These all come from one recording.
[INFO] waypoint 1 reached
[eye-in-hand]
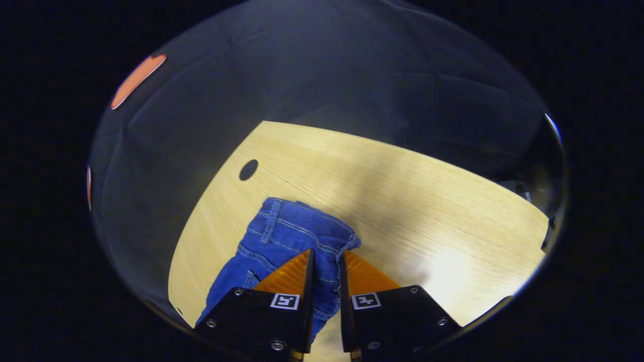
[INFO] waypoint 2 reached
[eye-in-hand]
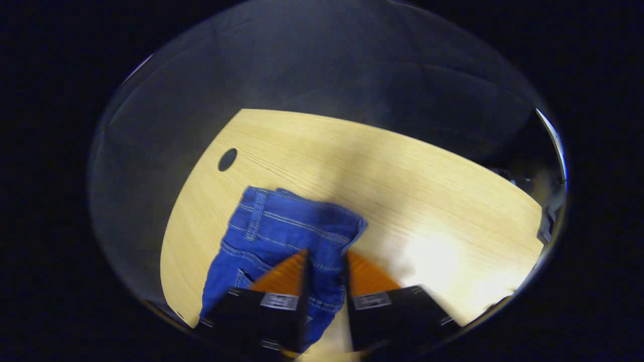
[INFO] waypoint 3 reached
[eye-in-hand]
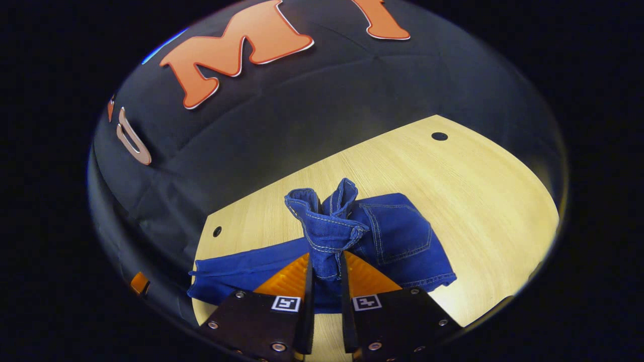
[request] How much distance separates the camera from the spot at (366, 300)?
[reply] 2.5 inches
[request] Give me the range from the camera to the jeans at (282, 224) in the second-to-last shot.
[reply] 6.4 inches
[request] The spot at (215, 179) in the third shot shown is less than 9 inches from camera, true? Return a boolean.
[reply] false
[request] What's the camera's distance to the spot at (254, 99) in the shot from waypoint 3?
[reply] 11.7 inches
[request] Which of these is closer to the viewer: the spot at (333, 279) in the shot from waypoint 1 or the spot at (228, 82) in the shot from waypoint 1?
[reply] the spot at (333, 279) in the shot from waypoint 1
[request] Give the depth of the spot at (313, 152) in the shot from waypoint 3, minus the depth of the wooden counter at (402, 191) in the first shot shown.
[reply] 12.3 inches
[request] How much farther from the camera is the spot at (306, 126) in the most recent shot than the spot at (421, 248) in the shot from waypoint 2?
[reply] 10.7 inches
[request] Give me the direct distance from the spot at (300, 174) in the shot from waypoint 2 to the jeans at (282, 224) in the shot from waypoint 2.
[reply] 3.0 inches
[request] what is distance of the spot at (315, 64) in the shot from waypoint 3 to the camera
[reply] 10.5 inches
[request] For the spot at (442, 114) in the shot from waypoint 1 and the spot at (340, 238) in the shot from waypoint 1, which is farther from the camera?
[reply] the spot at (442, 114) in the shot from waypoint 1
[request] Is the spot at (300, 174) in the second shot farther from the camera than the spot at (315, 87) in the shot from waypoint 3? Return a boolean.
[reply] false
